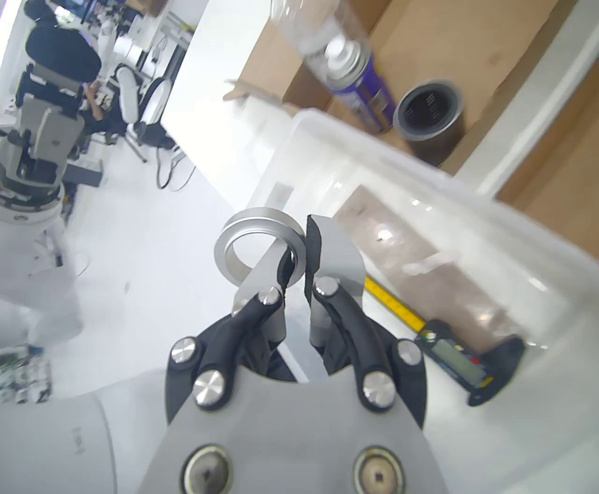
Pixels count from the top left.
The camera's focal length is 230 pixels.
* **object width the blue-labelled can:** 4.1 cm
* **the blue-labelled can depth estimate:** 19.1 cm
